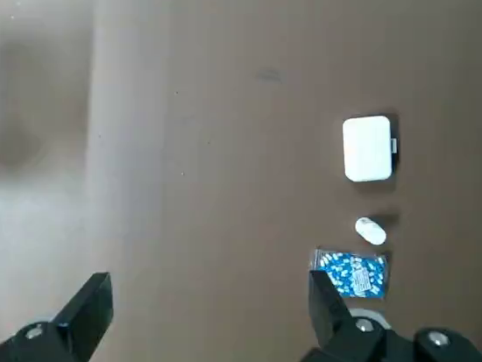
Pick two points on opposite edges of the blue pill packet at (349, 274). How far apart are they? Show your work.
Physical span ≈ 8.3 cm
Opposite edges: (347, 297), (351, 253)
Span in the image = √((351 − 347)² + (297 − 253)²) = 44 px
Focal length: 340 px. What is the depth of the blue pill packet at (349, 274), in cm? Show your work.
Distance = focal length × physical span ÷ span in the image = 340 × 8.3 ÷ 44 = 64.1 cm
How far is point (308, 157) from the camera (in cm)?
60.4
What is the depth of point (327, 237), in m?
0.622
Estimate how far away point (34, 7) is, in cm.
56.4
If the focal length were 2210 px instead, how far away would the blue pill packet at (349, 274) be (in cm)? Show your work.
Distance = focal length × physical span ÷ span in the image = 2210 × 8.3 ÷ 44 = 416.9 cm
